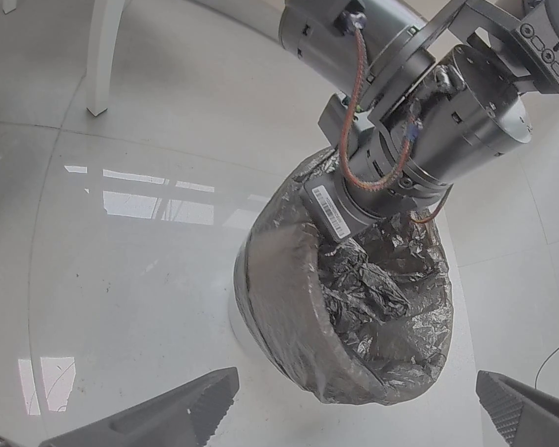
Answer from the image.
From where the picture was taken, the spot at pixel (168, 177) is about 404 mm away.
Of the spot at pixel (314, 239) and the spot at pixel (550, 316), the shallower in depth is the spot at pixel (314, 239).
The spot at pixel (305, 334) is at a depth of 185 mm.
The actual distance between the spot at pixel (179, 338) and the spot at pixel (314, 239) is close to 259 mm.
